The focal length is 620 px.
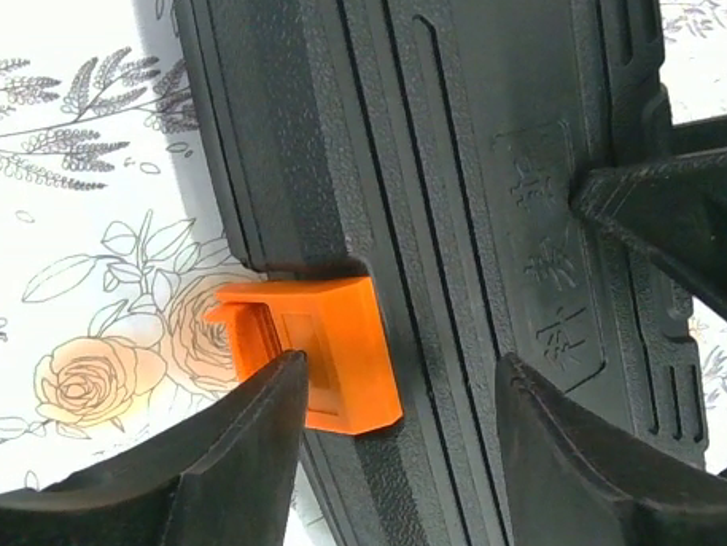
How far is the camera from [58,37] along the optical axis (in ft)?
0.556

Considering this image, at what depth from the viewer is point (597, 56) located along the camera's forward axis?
6.85 inches

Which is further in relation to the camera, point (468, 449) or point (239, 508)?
point (468, 449)

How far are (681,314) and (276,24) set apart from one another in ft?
0.522

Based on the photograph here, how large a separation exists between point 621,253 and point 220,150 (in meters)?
0.122

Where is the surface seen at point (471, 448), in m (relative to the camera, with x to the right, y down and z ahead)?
(0.030, 0.048, 0.167)

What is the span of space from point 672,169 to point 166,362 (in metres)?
0.155

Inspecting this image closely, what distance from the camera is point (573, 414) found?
0.327ft

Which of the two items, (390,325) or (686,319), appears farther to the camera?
(686,319)

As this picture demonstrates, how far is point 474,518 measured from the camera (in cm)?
17.0

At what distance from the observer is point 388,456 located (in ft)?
0.511

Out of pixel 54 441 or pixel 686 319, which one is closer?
pixel 54 441

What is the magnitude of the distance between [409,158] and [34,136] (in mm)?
99

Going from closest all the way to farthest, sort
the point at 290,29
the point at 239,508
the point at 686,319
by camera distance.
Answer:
the point at 239,508 → the point at 290,29 → the point at 686,319

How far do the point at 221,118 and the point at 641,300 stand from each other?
0.453 feet

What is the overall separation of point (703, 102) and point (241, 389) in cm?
29.6

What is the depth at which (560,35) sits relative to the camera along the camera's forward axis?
0.167m

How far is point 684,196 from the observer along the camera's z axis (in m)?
0.160

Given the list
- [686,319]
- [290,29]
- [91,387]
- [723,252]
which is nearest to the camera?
[290,29]

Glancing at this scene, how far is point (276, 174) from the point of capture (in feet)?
0.473

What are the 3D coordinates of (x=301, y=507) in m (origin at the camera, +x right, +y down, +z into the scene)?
(-0.021, 0.081, 0.215)

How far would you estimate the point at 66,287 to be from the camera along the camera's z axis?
0.575 ft

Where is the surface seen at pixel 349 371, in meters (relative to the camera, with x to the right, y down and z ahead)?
(-0.003, 0.023, 0.147)
